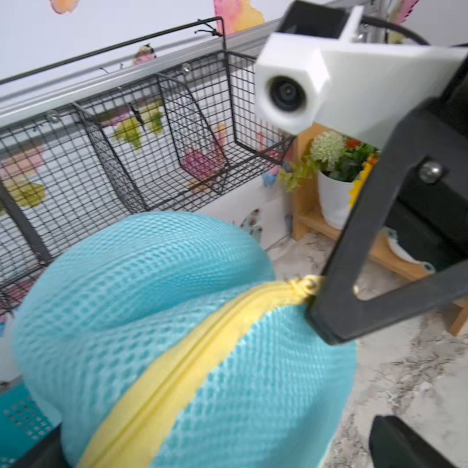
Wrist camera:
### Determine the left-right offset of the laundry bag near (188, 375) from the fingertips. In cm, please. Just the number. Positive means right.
-1.0

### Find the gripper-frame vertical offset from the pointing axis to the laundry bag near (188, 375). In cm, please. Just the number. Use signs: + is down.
-3.4

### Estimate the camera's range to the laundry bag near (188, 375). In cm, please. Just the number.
7.0

